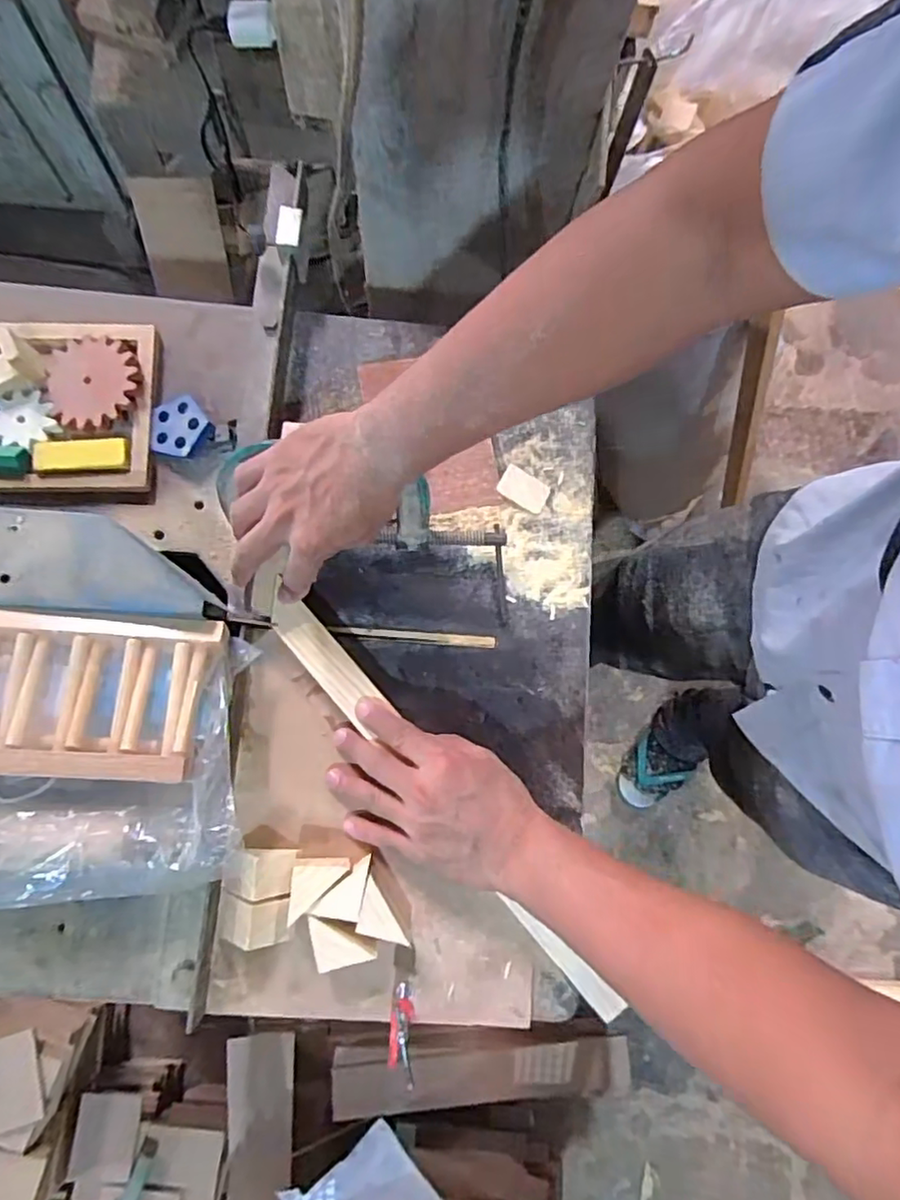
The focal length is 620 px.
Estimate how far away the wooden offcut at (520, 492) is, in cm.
57.7
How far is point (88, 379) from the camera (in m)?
0.552
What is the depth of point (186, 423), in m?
0.551
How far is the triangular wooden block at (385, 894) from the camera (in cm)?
49.0
